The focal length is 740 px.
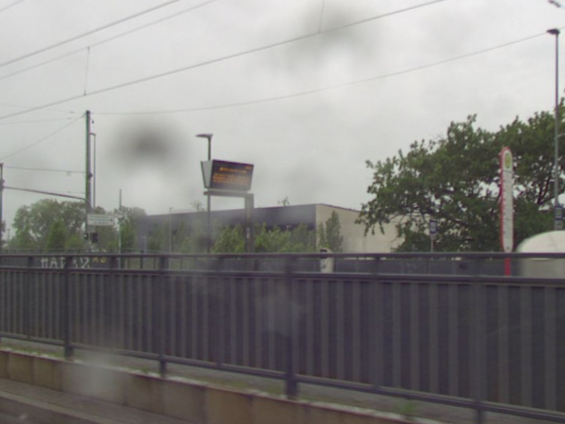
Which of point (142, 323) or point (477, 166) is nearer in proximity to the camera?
point (142, 323)

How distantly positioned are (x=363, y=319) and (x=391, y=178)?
3362 centimetres

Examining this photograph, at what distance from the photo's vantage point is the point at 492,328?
13.4 ft

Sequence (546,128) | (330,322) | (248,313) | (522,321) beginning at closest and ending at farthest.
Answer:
1. (522,321)
2. (330,322)
3. (248,313)
4. (546,128)

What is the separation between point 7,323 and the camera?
7.86 meters

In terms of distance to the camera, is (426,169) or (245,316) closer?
(245,316)

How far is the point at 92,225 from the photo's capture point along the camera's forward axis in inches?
1999

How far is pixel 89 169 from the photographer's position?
5482 cm

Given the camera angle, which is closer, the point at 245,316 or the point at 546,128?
the point at 245,316

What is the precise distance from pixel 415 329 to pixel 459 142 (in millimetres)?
31359

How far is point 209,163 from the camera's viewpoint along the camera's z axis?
68.2 feet

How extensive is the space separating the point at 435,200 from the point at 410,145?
3.07 meters

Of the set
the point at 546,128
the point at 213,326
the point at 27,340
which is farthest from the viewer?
the point at 546,128

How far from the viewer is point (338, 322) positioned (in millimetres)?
4828

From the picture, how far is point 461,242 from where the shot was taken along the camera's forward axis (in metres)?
36.2

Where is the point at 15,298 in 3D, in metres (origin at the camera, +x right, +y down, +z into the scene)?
(-2.77, 0.87, 7.67)

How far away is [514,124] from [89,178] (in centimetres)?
3196

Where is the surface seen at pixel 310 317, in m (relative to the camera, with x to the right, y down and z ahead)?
(0.19, 0.69, 4.97)

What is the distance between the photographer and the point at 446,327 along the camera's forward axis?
430 cm

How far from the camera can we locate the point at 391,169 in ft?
123

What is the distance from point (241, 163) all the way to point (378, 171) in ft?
58.5

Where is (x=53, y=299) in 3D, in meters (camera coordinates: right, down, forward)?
(-2.21, 0.83, 7.16)

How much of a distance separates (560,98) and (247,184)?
15.6m
